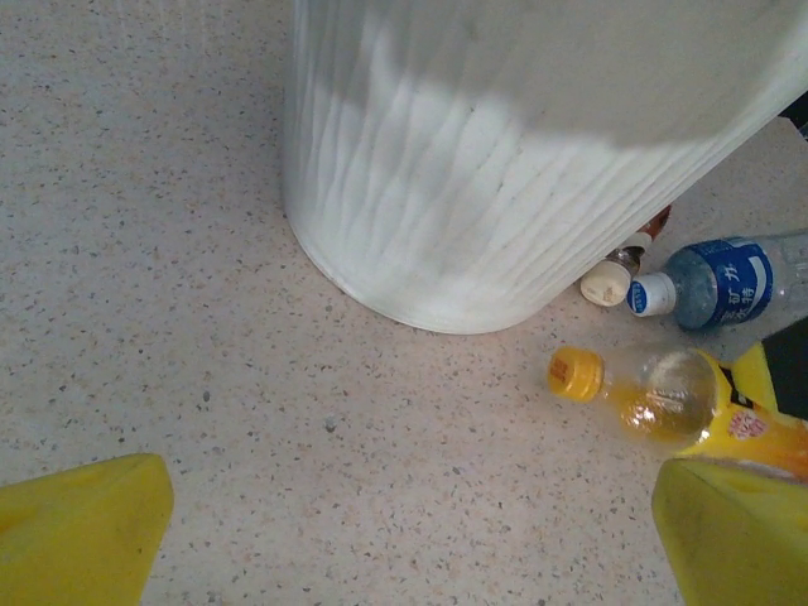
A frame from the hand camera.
<question>Imagine arms parked at each side of the frame. Which arm, right or left, would need to stretch less to reach the orange bottle near x=682, y=404?</question>
<answer>Right.</answer>
<question>Would nudging the blue bottle near x=726, y=280 a little to the right in the camera's view make the gap between the blue bottle near x=726, y=280 and the gripper larger or smaller?</question>
<answer>Larger.</answer>
